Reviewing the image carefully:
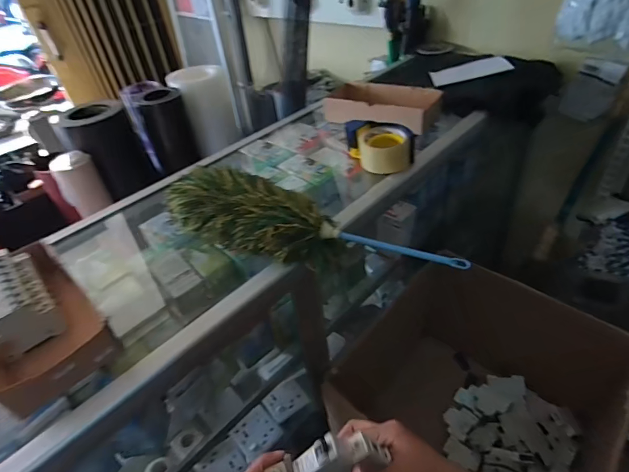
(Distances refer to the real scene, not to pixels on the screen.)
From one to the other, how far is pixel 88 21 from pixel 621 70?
2564mm

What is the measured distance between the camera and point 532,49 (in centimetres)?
113.0

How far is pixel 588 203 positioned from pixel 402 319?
700 millimetres

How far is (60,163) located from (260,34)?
1.148 meters

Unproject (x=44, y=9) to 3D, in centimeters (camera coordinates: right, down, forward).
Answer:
(-143.6, -120.3, 204.9)

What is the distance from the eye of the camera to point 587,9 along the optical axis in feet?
3.021

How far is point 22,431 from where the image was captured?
0.540 meters

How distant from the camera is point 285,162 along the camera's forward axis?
81.1 cm

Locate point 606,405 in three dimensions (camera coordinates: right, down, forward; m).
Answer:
(0.630, 0.365, 0.831)

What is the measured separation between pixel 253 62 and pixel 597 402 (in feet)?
6.484

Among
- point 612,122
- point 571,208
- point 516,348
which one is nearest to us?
point 516,348

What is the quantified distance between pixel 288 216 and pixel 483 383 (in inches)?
30.84

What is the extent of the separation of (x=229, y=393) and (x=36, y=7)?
230.1cm

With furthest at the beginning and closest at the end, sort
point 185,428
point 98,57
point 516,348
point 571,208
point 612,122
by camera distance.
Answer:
1. point 98,57
2. point 571,208
3. point 612,122
4. point 516,348
5. point 185,428

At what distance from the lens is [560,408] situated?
2.966 feet

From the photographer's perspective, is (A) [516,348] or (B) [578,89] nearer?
(A) [516,348]

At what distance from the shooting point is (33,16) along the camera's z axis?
79.82 inches

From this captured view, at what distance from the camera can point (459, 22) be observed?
4.262 ft

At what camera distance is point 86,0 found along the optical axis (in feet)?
7.169

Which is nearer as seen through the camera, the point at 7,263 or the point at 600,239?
the point at 7,263

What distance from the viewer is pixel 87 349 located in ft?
1.440

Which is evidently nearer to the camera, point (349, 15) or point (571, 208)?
point (571, 208)

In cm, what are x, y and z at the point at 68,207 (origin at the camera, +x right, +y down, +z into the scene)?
(-95.4, -11.3, 150.2)
